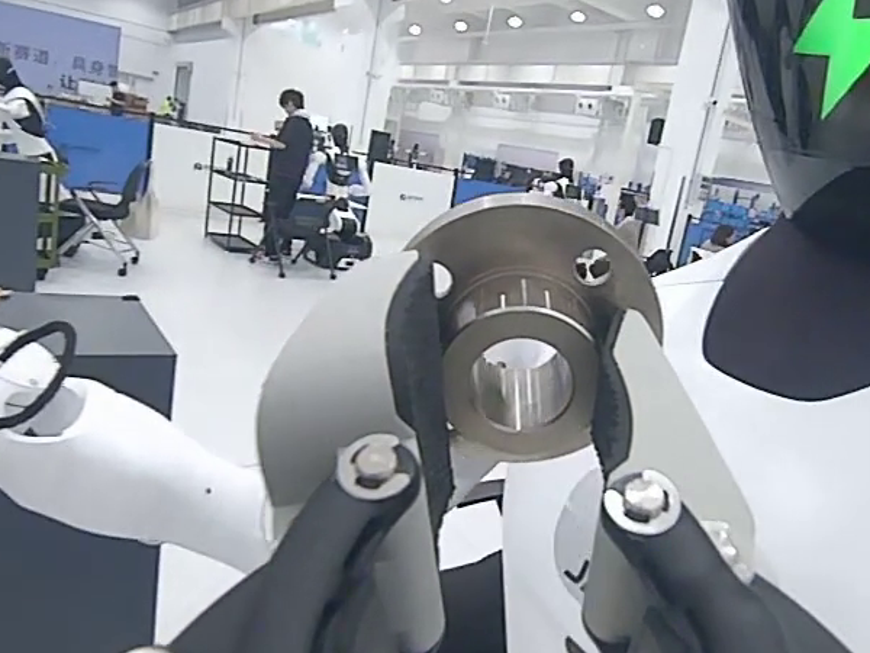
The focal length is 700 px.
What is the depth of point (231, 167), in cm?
657.0
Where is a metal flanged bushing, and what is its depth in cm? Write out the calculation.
Position in the image: (541, 279)
Endpoints: (517, 196), (574, 451)
Size in the image = √((574 - 517)² + (451 - 196)²) = 261 px
True size ≈ 5.1 cm
Distance from the camera = focal length · true size / size in the image = 700 · 5.1 / 261 = 13.7 cm
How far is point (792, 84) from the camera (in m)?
0.29
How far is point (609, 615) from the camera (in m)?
0.09
